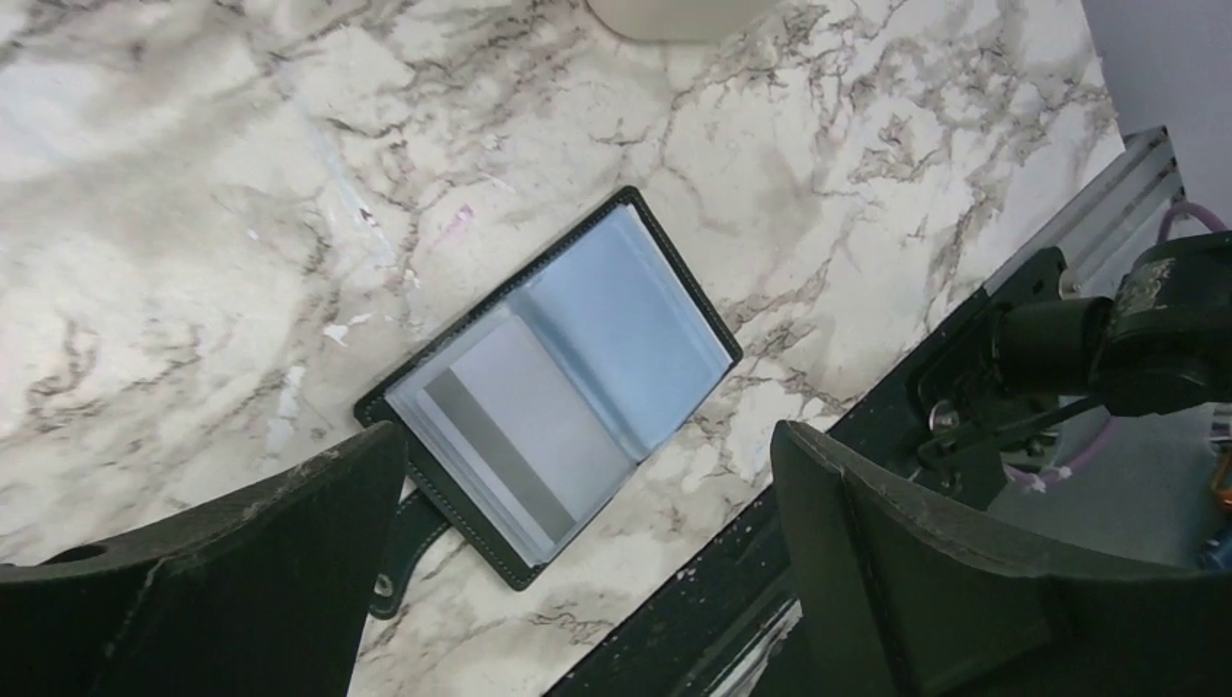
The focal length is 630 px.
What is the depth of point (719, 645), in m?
0.317
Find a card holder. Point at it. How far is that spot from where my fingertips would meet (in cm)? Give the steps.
Where the fingertips would meet: at (591, 435), depth: about 14.9 cm
Card holder: at (558, 384), depth: about 26.6 cm
Forward = object depth - fingertip depth = 26.6 - 14.9 = 11.7 cm
Right of the fingertips: about -2.0 cm
Down from the fingertips: about -0.7 cm
Total distance = sqrt(forward^2 + right^2 + down^2) = sqrt(11.7^2 + (-2.0)^2 + (-0.7)^2) = 11.9 cm
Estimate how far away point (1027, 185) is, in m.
0.465
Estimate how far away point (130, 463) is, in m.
0.203
